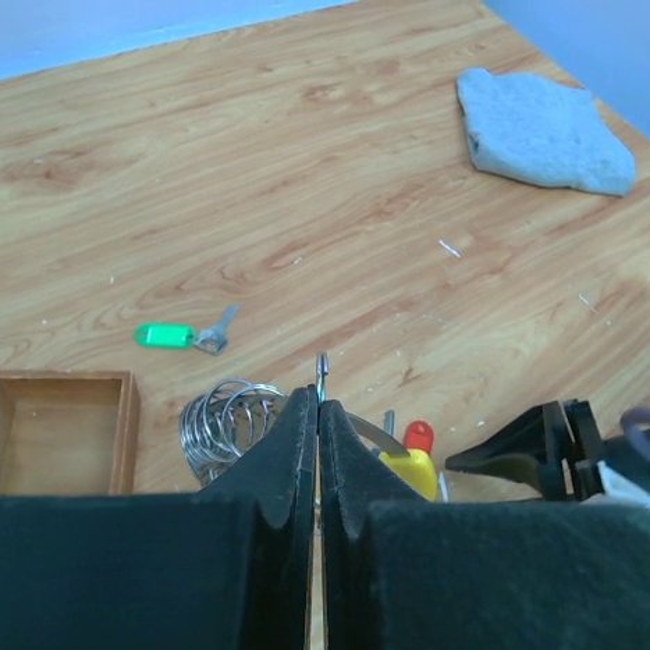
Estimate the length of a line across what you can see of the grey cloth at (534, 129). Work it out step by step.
Real size: about 19.2 cm
Endpoints: (465, 121), (620, 140)
Size in pixels = sqrt((620 - 465)^2 + (140 - 121)^2) = 156 px
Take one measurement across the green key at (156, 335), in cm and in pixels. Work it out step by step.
Real size: about 4.8 cm
Endpoints: (134, 335), (194, 335)
Size in pixels = 194 - 134 = 60 px
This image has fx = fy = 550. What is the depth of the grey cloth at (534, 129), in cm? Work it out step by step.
Depth = focal length * real size / size in pixels = 550 * 19.2 / 156 = 67.7 cm
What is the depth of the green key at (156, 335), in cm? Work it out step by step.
Depth = focal length * real size / size in pixels = 550 * 4.8 / 60 = 44.0 cm
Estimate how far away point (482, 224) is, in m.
0.57
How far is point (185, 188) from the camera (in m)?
0.53
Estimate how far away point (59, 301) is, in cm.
44.8
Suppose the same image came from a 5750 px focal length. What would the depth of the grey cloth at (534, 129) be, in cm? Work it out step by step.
Depth = focal length * real size / size in pixels = 5750 * 19.2 / 156 = 707.7 cm
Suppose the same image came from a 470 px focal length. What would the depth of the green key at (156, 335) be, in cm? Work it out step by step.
Depth = focal length * real size / size in pixels = 470 * 4.8 / 60 = 37.6 cm
